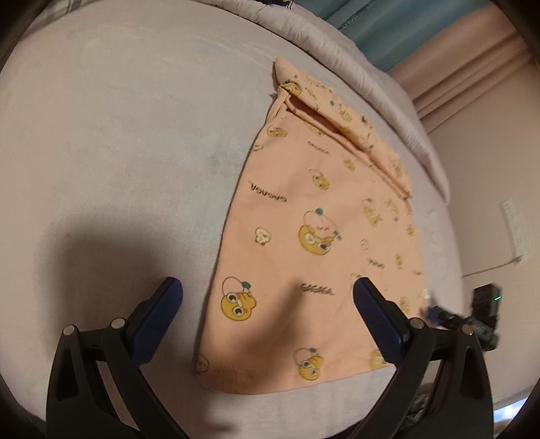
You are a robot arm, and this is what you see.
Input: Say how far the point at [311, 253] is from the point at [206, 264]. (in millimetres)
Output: About 75mm
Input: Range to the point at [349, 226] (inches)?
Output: About 7.2in
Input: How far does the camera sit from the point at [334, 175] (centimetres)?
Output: About 20.3cm
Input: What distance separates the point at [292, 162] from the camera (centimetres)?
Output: About 17.4cm
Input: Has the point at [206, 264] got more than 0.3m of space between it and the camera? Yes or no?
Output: No
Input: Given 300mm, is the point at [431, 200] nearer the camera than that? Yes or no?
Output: No
